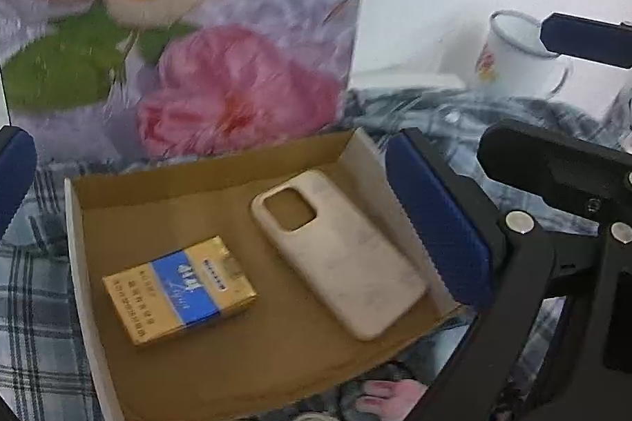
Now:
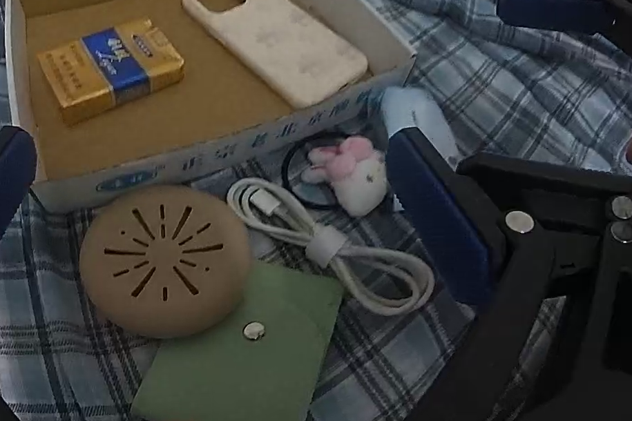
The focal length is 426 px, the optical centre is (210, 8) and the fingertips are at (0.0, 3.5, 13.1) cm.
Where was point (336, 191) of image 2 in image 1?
out of view
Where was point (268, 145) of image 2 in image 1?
[329, 385]
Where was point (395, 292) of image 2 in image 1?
out of view
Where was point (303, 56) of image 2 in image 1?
[369, 286]
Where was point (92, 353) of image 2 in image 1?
out of view
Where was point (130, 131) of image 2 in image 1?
[198, 367]
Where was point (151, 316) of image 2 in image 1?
out of view
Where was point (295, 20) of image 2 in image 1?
[363, 240]
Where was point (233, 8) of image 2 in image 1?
[305, 225]
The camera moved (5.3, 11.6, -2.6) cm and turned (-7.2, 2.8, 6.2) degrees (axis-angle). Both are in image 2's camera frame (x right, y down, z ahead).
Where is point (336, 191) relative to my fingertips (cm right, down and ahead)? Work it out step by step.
Same point in image 1: out of view, so can't triangulate
Depth by eye ≈ 19.9 cm
Right of the camera ≈ 6.5 cm
Down from the camera ≈ 9.5 cm
Offset = (right, down, depth) − fingertips = (6.5, 9.5, 19.9) − (0.0, 3.5, 13.1) = (6.5, 6.0, 6.8) cm
Between the fingers? no
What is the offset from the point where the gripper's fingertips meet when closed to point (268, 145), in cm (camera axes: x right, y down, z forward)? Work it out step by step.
Same point in image 1: (329, 385)
Lens distortion: too large to triangulate
Depth by eye ≈ 22.9 cm
Right of the camera ≈ 3.3 cm
Down from the camera ≈ 7.7 cm
Offset = (right, down, depth) − fingertips = (3.3, 7.7, 22.9) − (0.0, 3.5, 13.1) = (3.3, 4.2, 9.8) cm
Between the fingers? no
